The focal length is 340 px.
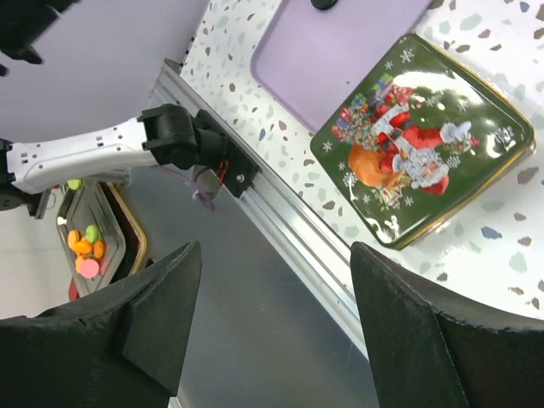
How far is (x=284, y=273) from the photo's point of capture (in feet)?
1.687

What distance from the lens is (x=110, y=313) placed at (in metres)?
0.073

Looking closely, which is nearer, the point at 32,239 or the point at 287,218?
the point at 287,218

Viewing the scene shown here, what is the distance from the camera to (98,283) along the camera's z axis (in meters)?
0.795

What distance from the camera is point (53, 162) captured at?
477 mm

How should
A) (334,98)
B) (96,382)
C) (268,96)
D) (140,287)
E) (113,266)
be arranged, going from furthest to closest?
(113,266), (268,96), (334,98), (140,287), (96,382)

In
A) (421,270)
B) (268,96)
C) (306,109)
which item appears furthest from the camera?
(268,96)

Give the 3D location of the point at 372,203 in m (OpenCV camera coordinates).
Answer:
(0.107, 0.000, 0.359)

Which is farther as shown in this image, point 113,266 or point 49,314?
point 113,266

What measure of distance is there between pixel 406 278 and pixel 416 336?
0.023 metres

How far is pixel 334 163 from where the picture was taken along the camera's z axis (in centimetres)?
39.5

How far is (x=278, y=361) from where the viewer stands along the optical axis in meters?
0.513

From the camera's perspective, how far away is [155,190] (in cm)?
76.8

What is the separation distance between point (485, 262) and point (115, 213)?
751 millimetres

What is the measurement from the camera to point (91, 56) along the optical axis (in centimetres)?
65.9

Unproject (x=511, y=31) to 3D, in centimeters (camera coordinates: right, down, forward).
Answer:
(24.6, -17.7, 33.9)

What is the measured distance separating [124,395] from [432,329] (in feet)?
0.232

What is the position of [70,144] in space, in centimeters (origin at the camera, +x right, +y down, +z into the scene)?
(-29.0, -8.6, 48.8)

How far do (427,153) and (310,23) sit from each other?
0.973 feet

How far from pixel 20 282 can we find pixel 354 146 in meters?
2.774

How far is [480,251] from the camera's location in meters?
0.350

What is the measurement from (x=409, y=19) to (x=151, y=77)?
1.848 feet
